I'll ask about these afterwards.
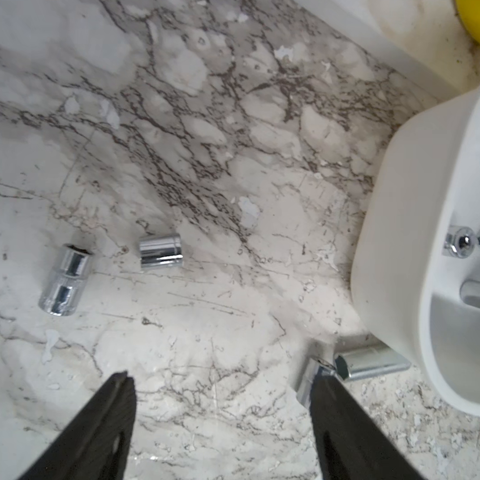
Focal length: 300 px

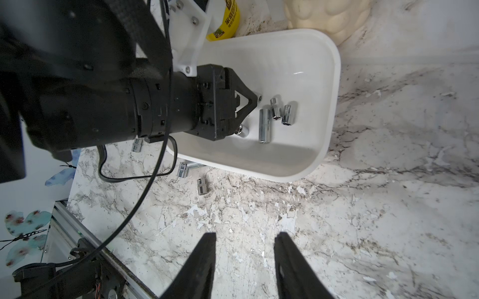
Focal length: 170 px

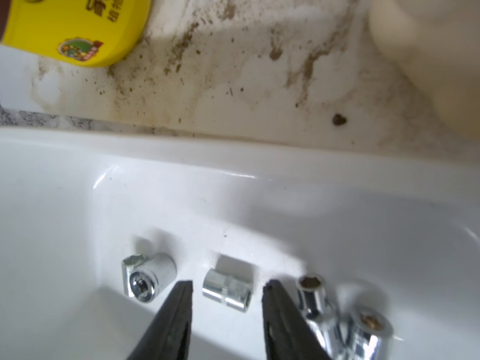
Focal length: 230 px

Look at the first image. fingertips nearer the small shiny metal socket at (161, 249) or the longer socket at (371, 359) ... the small shiny metal socket
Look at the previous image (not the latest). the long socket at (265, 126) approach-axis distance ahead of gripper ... 0.17 m
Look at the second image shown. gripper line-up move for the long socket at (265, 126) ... 0.04 m to the right, then 0.00 m up
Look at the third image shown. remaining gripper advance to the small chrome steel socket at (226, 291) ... 0.02 m
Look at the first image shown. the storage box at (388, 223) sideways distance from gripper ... 0.09 m to the right
